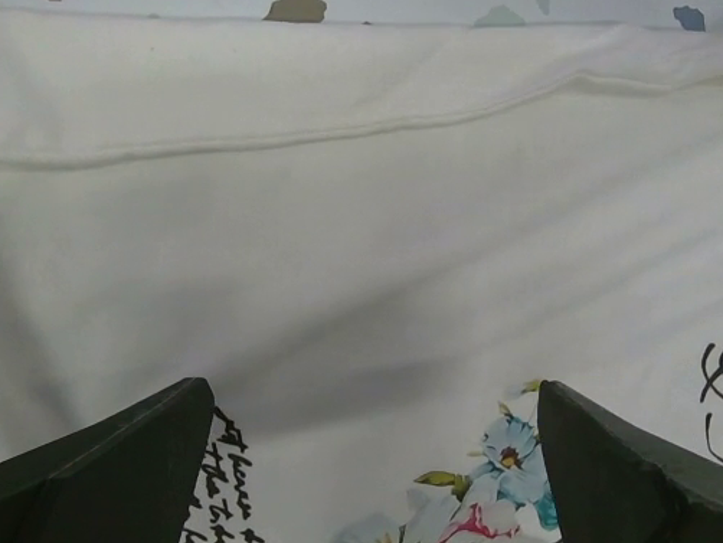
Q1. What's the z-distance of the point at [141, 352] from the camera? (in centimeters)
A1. 17.1 centimeters

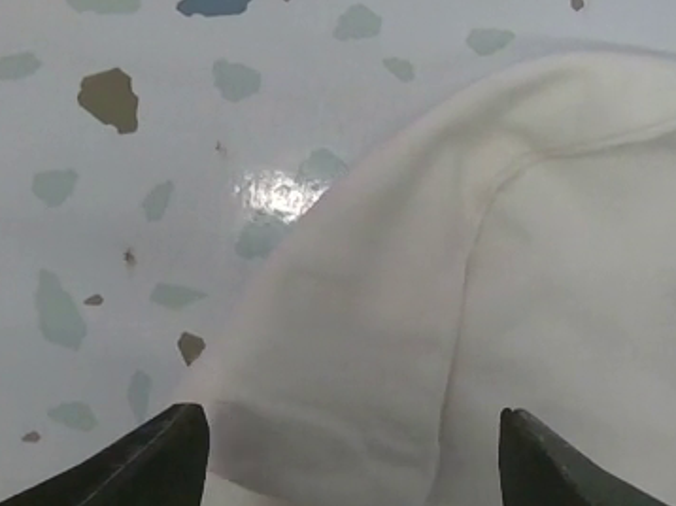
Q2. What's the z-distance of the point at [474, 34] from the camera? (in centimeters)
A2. 18.3 centimeters

